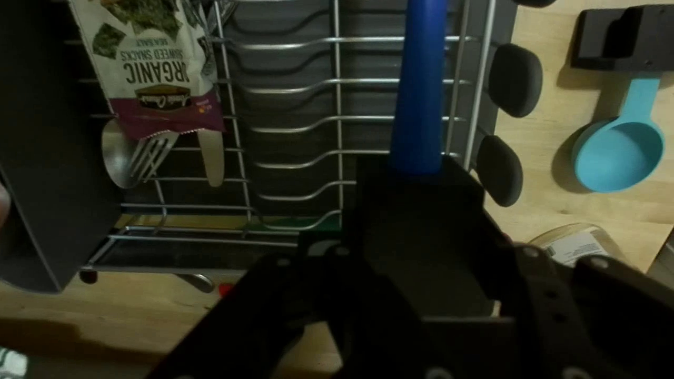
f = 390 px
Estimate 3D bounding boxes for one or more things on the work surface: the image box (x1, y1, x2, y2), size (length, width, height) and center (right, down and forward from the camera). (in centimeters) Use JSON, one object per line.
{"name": "teal measuring scoop", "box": [572, 76, 665, 193], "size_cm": [10.1, 7.1, 2.4], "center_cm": [24.5, -4.5, 34.5]}

